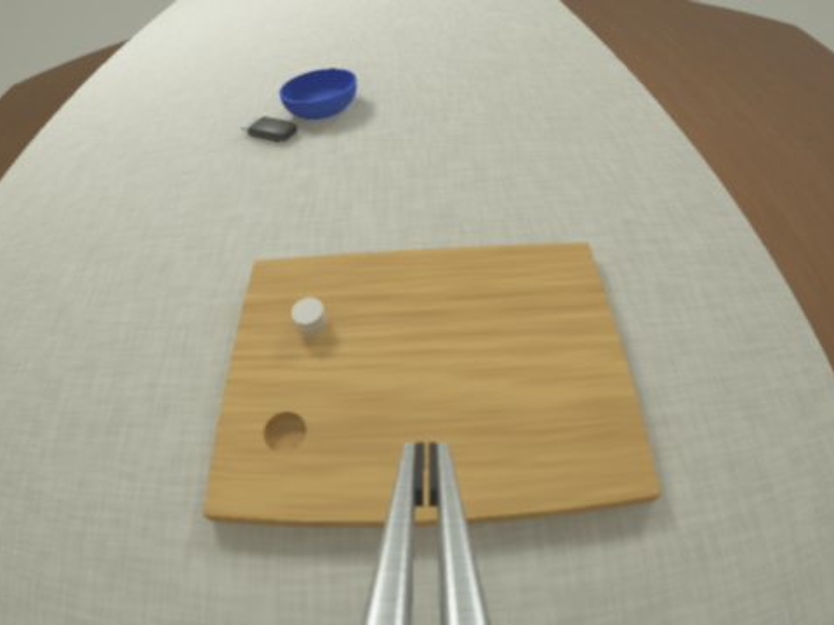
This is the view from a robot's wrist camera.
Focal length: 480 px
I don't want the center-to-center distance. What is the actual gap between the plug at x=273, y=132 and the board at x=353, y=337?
0.112 m.
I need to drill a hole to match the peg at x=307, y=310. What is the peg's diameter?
0.013 m.
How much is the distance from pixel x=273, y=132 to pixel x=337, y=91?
0.068 m.
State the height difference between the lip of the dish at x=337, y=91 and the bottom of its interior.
0.015 m.
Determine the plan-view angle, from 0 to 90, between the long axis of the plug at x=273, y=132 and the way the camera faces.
56°.
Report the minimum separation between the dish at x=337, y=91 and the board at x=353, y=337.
0.131 m.
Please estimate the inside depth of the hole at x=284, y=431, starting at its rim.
0.005 m.
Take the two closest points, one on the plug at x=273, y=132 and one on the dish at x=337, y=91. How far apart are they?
0.007 m.
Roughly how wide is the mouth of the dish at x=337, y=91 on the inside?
0.051 m.
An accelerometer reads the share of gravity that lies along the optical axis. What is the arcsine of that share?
52°.
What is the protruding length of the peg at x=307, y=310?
0.008 m.
